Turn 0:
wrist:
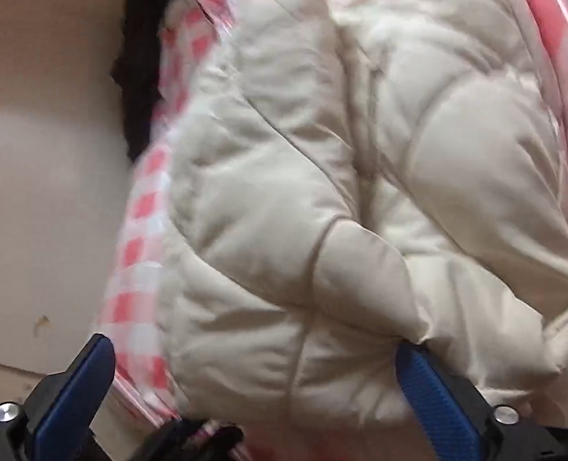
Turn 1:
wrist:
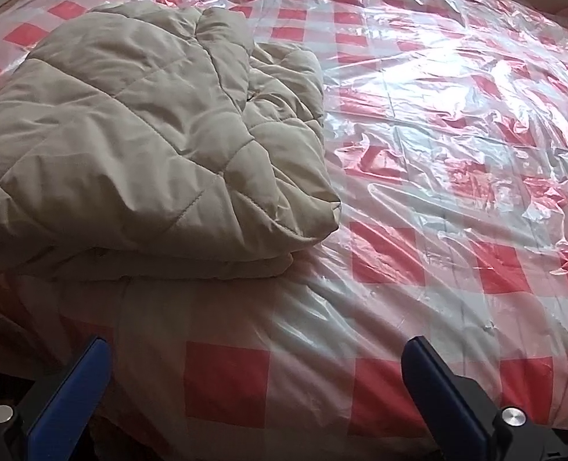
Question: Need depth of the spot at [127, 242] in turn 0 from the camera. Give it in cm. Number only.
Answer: 70.5

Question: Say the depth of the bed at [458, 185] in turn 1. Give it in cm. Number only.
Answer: 32.9

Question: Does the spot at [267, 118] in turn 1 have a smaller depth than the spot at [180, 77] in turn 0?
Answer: Yes

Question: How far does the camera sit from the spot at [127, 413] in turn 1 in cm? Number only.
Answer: 25.8

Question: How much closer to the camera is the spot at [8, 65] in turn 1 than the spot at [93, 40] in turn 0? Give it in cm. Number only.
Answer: 81.0

